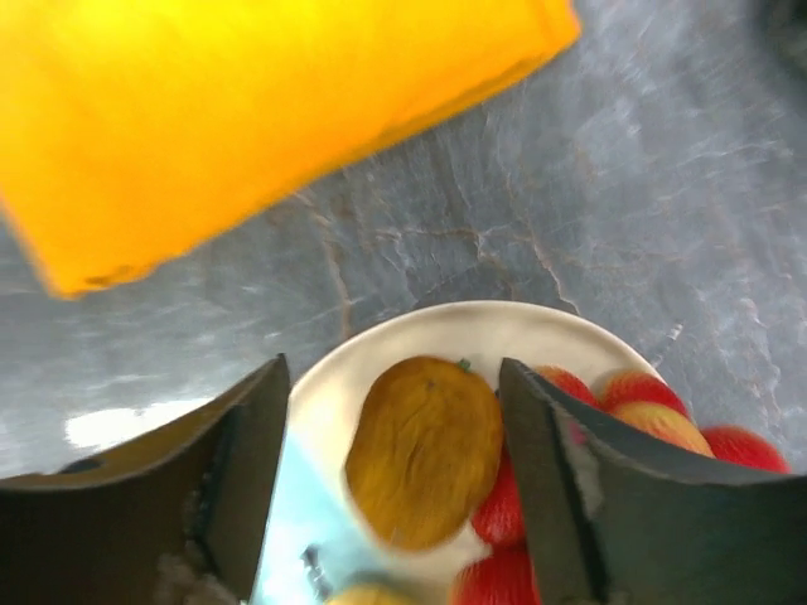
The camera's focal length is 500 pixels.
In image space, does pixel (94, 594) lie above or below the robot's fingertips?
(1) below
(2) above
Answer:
1
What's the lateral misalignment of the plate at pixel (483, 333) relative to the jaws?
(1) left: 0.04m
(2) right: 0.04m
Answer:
2
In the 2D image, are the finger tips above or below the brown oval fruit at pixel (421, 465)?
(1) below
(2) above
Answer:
2
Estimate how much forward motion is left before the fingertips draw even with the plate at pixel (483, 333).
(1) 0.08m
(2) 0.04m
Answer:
2
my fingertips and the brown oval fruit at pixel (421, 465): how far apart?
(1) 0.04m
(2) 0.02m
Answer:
1
